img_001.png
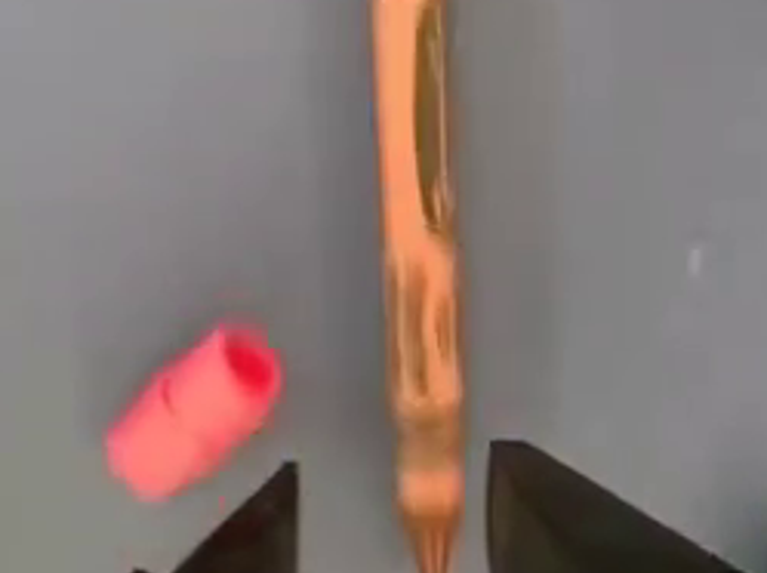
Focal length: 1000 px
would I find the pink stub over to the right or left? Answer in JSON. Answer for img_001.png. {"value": "left"}
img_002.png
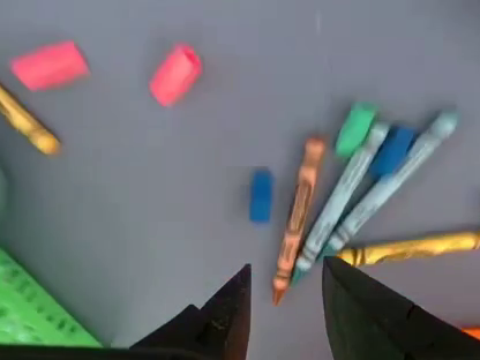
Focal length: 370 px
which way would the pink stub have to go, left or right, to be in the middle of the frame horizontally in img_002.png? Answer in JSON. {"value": "right"}
